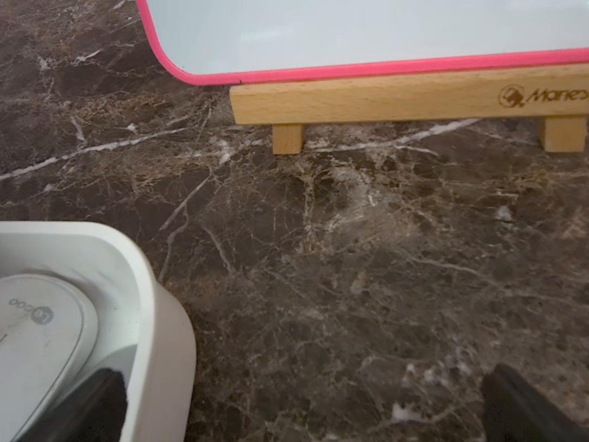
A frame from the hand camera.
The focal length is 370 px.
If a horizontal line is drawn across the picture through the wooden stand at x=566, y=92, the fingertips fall below it.
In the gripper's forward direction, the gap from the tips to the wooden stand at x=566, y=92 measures 9.7 centimetres.
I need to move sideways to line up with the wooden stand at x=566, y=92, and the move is 11.5 centimetres to the right.
